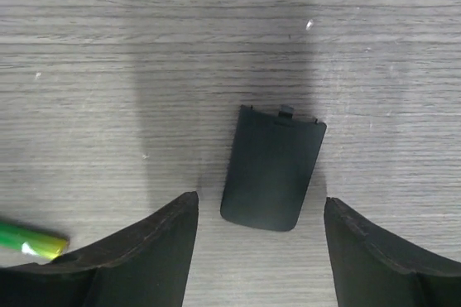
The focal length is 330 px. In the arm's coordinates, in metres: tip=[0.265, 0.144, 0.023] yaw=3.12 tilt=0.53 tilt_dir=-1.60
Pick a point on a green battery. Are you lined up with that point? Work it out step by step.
Green battery: at (26, 241)
Where the gripper would land: (260, 200)
Gap right in the image ≈ -0.111 m
Gap up in the image ≈ -0.019 m
Image right, in the arm's axes = (cos(yaw), sin(yaw)) = (cos(3.12), sin(3.12)) = (-1.000, 0.022)
Image up, in the arm's axes = (-sin(yaw), cos(yaw)) = (-0.022, -1.000)
Move = gap right · image right + gap up · image up = -0.111 · (-1.000, 0.022) + (-0.019) · (-0.022, -1.000) = (0.111, 0.017) m
Goal = tip + move = (0.265, 0.144) + (0.111, 0.017) = (0.376, 0.161) m
Length of the move = √(0.111² + 0.017²) = 0.112 m
Lined up (within 0.02 m)? 0.112 ≥ 0.02, so no
